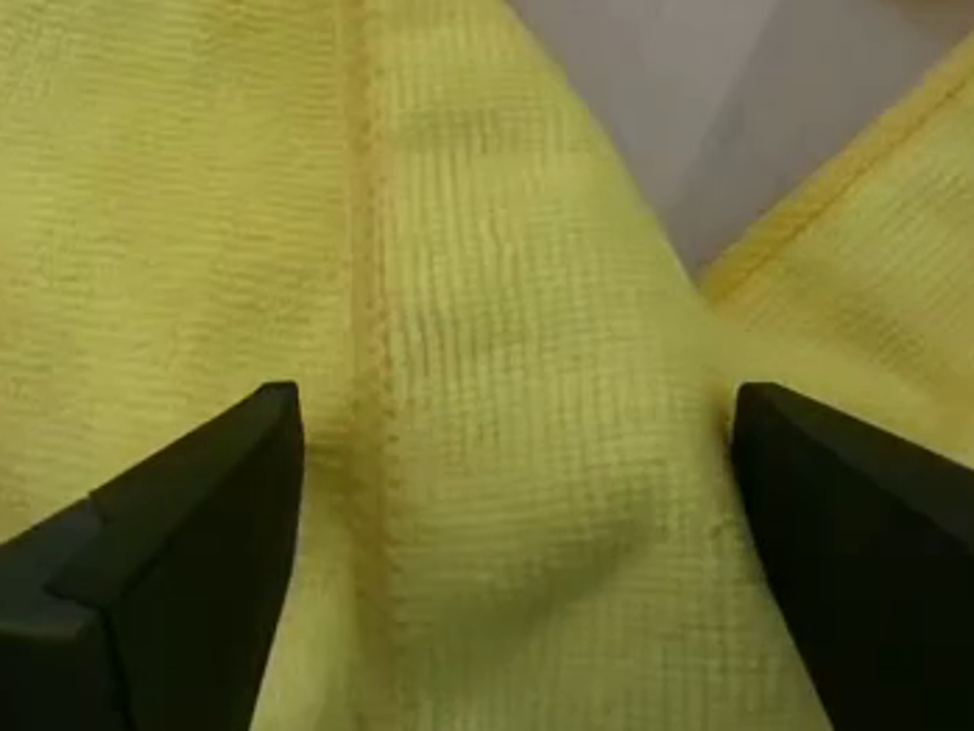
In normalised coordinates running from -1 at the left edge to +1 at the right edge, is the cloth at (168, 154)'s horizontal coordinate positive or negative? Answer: negative
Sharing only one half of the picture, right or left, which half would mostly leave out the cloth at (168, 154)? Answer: right
